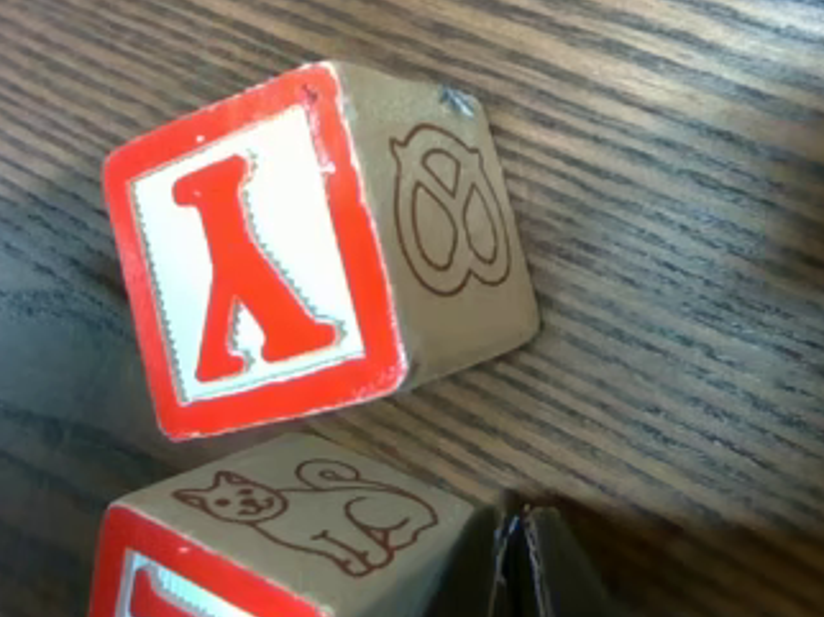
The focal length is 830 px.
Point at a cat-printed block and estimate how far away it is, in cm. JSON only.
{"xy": [310, 213], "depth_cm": 7.3}
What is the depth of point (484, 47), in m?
0.099
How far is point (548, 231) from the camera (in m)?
0.097
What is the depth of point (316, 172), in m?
0.072
